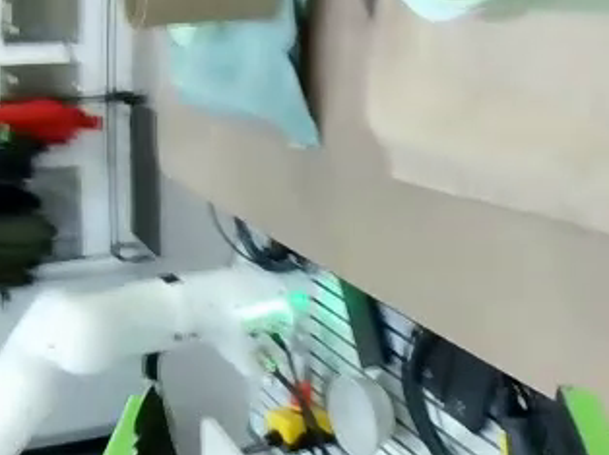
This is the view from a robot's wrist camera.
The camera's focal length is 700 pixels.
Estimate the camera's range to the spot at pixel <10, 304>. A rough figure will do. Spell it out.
Three hundred ninety-three centimetres.
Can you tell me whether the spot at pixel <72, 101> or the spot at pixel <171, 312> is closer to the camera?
The spot at pixel <171, 312>.
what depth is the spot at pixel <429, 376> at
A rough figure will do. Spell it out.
Eighty centimetres.
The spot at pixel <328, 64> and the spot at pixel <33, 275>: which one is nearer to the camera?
The spot at pixel <328, 64>.
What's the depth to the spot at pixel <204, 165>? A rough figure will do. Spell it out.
Ninety-nine centimetres.
